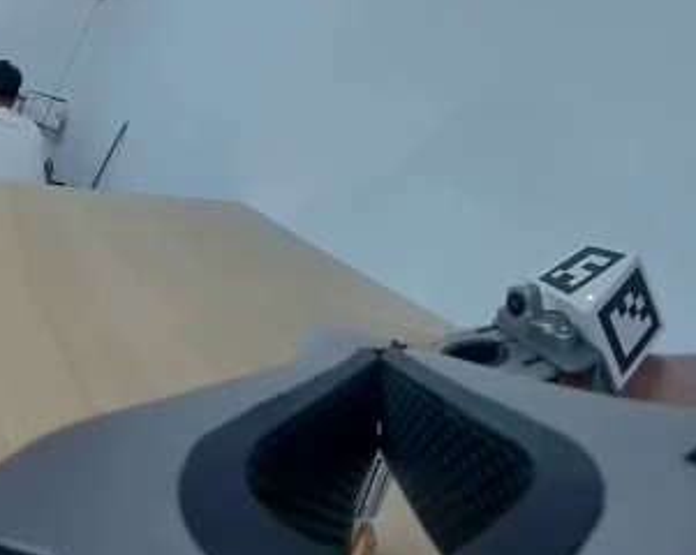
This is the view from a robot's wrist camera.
Query: How far apart are the surface at (648, 227) and the surface at (287, 206) in real space, point to point?
A. 383cm
B. 239cm
C. 150cm
D. 94cm
Result: D. 94cm
Query: What's the z-distance of the surface at (213, 241) from the camera?
A. 77cm
B. 156cm
C. 313cm
Result: A. 77cm
Query: Depth reading at the surface at (287, 206)?
A. 105cm
B. 49cm
Result: A. 105cm
Query: Estimate the real-world distance between the surface at (489, 165) and the surface at (102, 61).
A. 501cm
B. 253cm
Result: B. 253cm
